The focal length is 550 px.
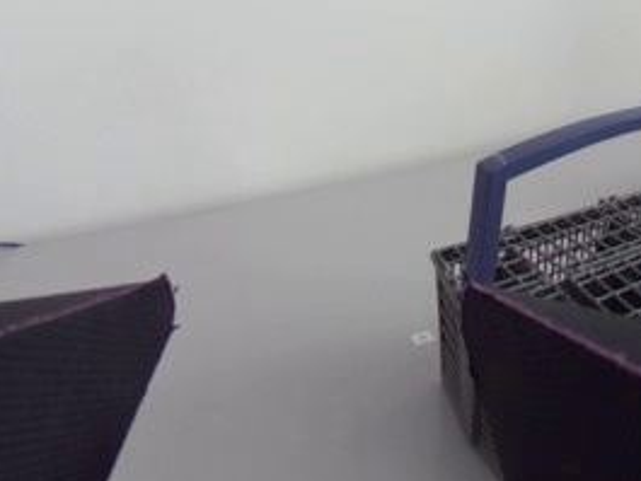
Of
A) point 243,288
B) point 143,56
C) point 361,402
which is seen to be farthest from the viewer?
point 143,56

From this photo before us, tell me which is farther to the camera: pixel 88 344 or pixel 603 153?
pixel 603 153

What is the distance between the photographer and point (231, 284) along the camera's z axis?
1.953 ft

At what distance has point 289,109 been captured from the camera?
0.755 m

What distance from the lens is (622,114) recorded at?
271 mm

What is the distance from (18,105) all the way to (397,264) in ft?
1.814

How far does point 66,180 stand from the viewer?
2.399 ft

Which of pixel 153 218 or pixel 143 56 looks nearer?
pixel 143 56

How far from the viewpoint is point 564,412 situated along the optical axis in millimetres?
65

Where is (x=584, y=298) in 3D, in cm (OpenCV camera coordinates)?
(15.4, 3.9, 29.7)

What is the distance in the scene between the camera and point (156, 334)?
0.337ft

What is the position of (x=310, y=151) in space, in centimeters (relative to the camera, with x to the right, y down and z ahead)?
(-1.4, -13.0, 79.1)

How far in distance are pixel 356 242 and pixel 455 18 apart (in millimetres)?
379

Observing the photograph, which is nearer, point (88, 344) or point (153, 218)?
point (88, 344)

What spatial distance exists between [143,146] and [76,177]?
0.373ft

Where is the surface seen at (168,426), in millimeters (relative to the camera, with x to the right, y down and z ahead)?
(-121, 152, 412)

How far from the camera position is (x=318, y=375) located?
451 mm

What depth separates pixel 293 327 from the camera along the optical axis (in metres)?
0.515

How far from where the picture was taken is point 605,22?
2.610ft

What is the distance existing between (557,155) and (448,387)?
0.208 metres

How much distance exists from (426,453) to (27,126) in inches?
25.84

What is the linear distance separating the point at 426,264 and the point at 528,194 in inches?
8.34

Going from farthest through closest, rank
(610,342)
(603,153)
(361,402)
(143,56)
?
(603,153)
(143,56)
(361,402)
(610,342)
